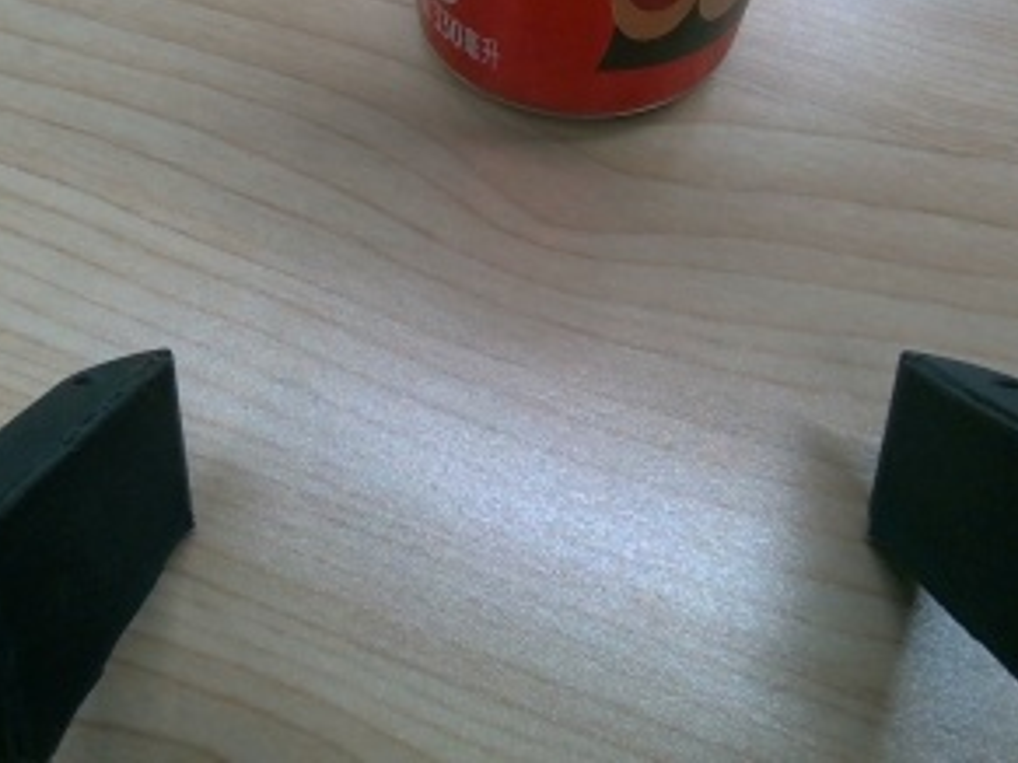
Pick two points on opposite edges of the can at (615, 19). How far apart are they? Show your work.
Actual size ≈ 5.0 cm
Opposite edges: (421, 19), (739, 19)
Apparent size = 739 - 421 = 318 px
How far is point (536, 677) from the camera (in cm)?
9.0
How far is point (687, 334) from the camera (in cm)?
11.1
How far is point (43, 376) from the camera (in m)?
0.109
